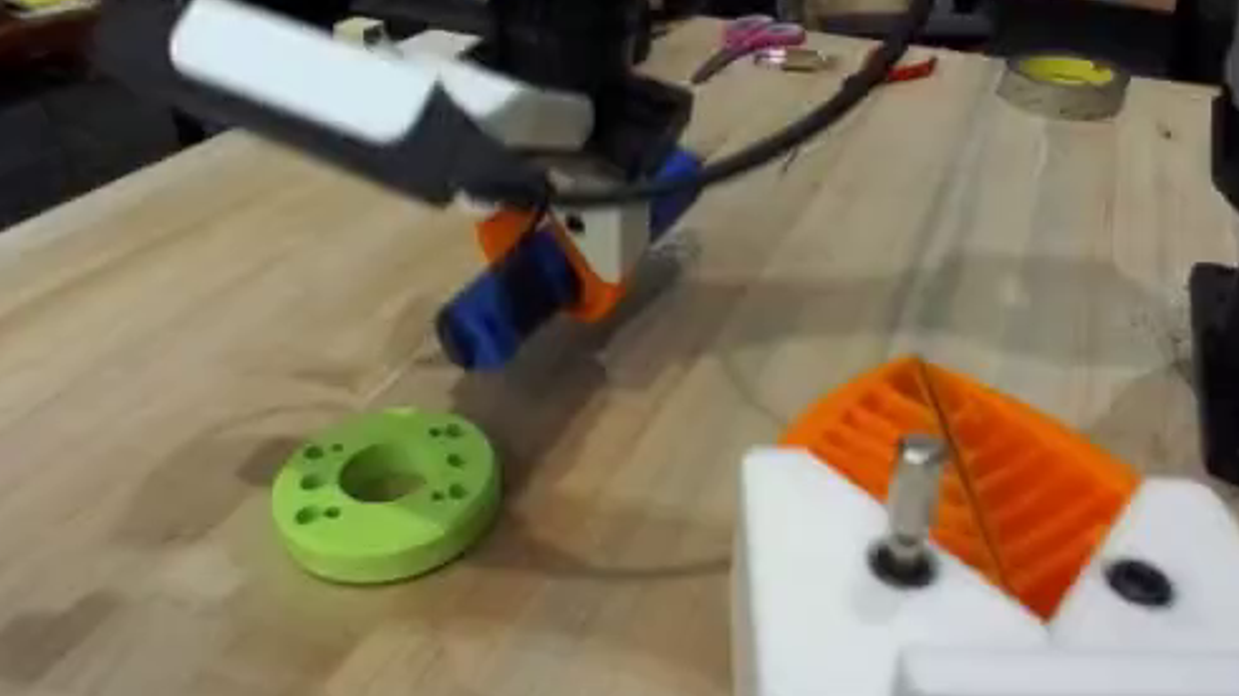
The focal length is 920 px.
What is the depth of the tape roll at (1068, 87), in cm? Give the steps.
True size ≈ 10.5 cm
Edges: (1000, 88), (1126, 88)
Size in pixels = 1126 − 1000 = 126 px
Depth = focal length × true size / size in pixels = 920 × 10.5 / 126 = 76.7 cm
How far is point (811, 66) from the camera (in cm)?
87.5
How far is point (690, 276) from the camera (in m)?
0.551
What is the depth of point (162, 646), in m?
0.329
